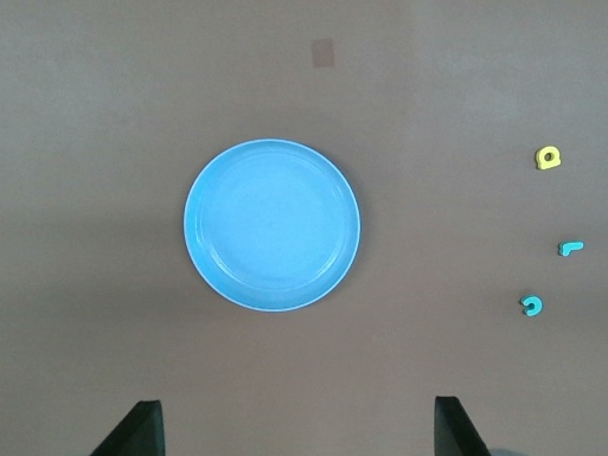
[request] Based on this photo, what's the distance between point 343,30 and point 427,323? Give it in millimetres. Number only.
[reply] 359
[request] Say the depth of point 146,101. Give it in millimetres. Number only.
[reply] 522
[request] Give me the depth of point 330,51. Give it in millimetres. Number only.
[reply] 508
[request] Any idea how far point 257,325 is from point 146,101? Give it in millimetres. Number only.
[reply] 289
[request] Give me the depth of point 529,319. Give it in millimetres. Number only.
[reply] 559
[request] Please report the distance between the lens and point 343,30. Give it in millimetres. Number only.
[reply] 503
